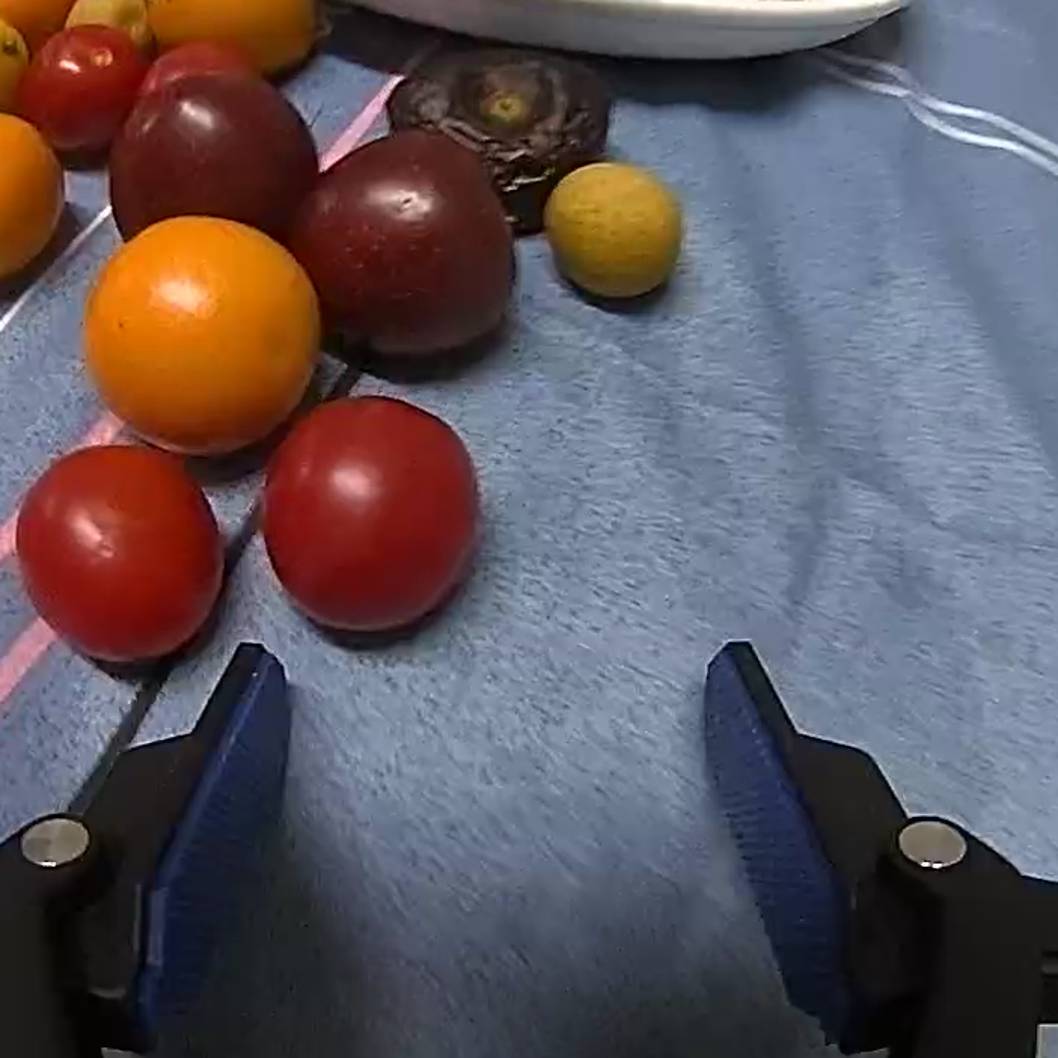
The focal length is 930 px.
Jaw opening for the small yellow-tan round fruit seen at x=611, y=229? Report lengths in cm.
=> 2.6 centimetres
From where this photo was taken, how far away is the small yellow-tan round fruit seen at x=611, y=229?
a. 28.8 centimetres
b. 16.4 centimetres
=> b
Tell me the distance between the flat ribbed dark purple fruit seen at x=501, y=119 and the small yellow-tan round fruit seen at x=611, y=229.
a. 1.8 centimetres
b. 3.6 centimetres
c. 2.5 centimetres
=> b
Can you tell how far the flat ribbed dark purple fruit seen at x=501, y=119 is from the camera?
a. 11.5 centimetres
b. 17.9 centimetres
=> b
